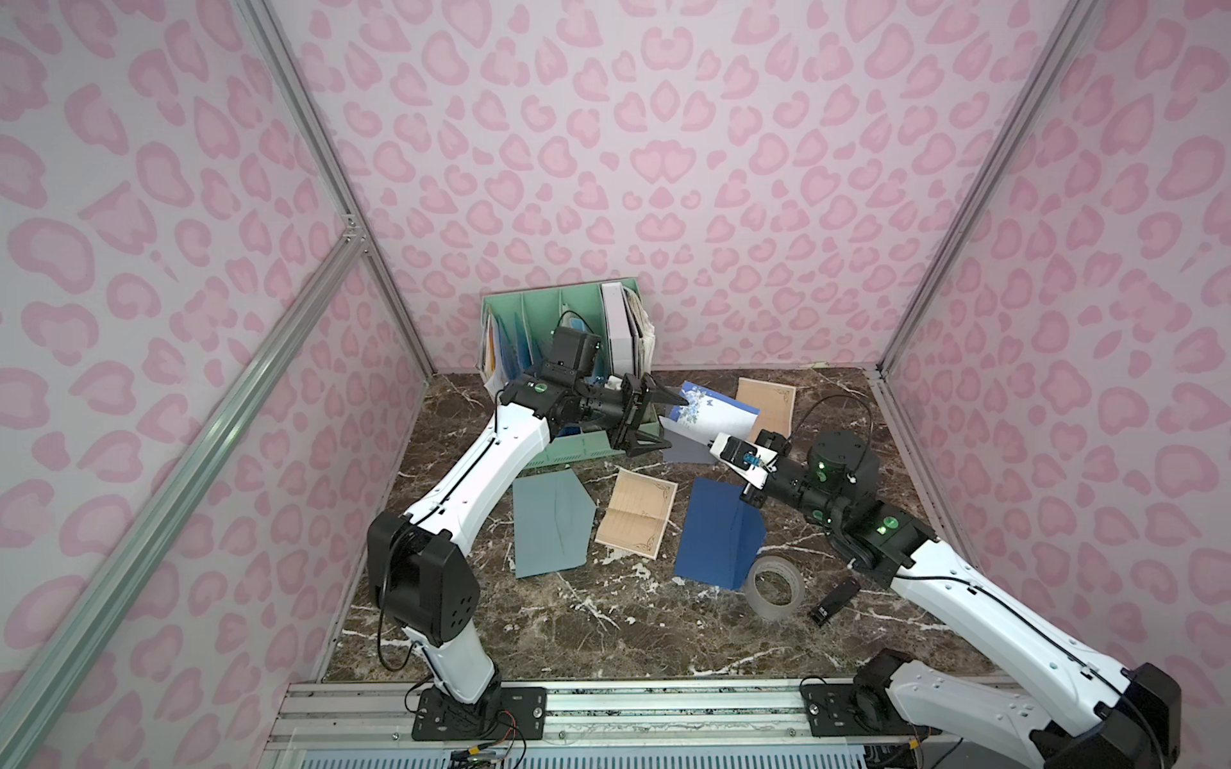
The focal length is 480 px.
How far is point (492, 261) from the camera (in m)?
1.04
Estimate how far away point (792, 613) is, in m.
0.84
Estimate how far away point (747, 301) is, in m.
1.13
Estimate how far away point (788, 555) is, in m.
0.92
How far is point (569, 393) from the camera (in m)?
0.60
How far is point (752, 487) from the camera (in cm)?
62.4
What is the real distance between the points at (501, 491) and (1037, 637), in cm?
53.5
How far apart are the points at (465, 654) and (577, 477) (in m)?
0.47
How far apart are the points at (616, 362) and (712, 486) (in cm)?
33.1
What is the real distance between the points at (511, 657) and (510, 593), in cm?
10.9
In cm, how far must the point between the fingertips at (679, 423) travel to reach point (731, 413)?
8.2
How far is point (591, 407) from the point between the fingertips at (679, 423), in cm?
14.6
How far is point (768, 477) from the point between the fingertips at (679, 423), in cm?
16.9
